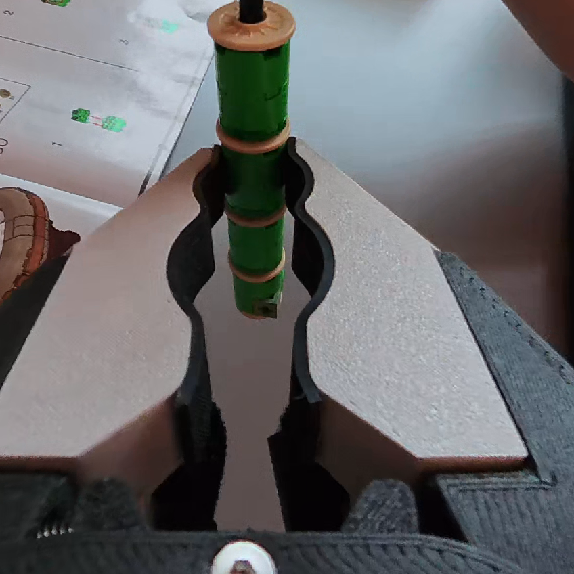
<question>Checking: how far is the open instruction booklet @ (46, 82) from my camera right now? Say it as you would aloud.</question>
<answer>Twenty-nine centimetres</answer>
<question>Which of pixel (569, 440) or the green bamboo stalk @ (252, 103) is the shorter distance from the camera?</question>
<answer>Pixel (569, 440)</answer>
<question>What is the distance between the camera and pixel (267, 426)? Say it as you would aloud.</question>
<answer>Twenty-four centimetres</answer>
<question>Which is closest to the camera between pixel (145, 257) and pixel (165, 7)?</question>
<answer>Pixel (145, 257)</answer>
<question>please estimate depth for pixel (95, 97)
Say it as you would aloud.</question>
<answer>Twenty-nine centimetres</answer>
